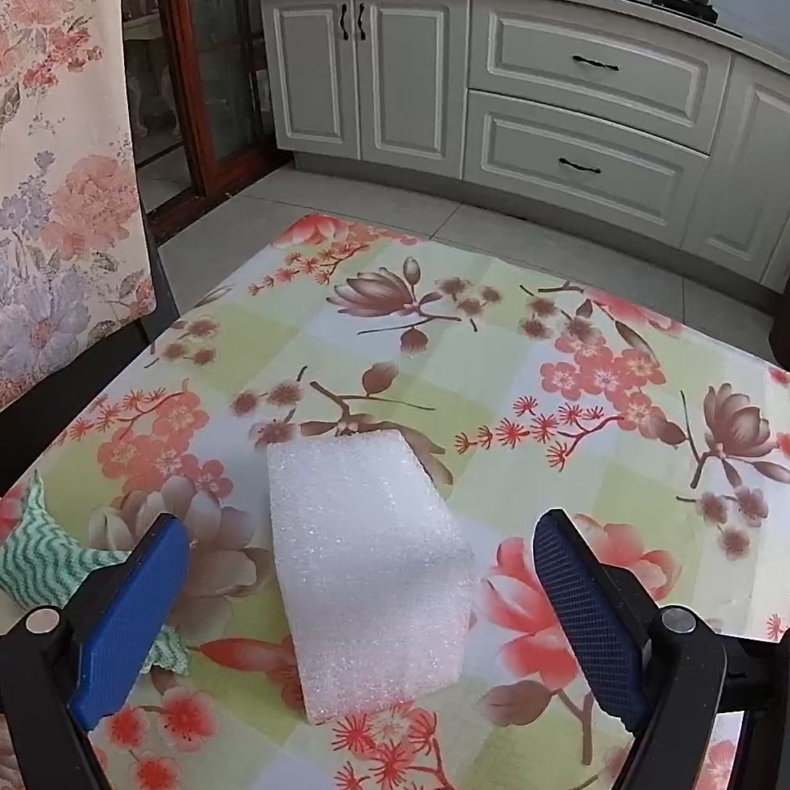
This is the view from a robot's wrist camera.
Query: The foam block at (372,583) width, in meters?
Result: 0.052 m
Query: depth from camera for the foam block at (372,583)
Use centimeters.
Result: 12.0 cm
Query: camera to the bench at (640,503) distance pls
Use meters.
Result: 0.185 m
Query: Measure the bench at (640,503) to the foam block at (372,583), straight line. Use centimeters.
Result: 13.4 cm
